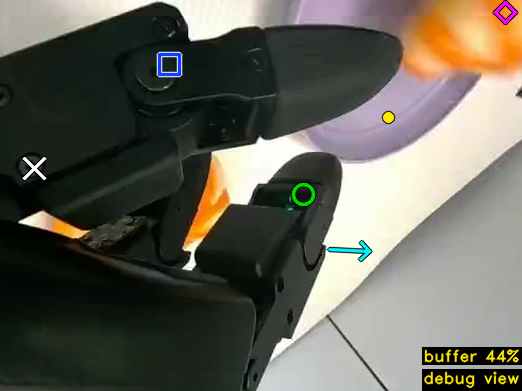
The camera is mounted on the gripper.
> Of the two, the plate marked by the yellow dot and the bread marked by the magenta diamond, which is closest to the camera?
bread
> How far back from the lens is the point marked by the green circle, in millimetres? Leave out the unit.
120
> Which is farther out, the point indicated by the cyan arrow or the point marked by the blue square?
point indicated by the cyan arrow
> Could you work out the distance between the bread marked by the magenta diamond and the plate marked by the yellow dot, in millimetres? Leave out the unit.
107
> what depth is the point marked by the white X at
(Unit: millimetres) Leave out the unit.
63
